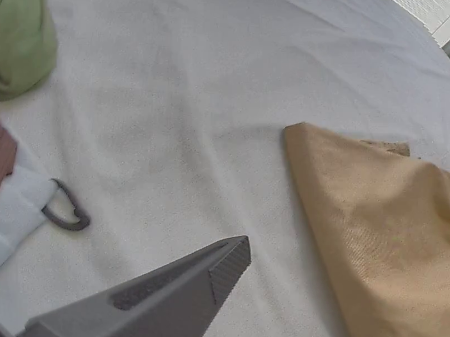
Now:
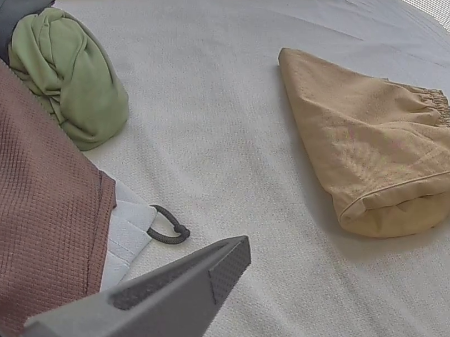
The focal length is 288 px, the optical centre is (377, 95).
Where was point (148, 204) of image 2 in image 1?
[49, 176]
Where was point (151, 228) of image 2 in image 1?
[47, 207]
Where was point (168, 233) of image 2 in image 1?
[65, 216]
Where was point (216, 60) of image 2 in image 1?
[173, 23]
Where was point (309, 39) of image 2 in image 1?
[286, 21]
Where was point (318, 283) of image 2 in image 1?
[238, 307]
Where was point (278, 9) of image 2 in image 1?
out of view
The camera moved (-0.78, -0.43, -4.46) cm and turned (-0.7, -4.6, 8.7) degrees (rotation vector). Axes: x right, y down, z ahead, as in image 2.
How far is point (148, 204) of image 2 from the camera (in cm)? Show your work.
Match in image 1: (49, 176)
Lens distortion: too large to triangulate
Depth by eye ≈ 16.3 cm
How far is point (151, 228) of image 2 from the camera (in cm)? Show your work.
Match in image 1: (47, 207)
Lens distortion: too large to triangulate
Depth by eye ≈ 15.1 cm
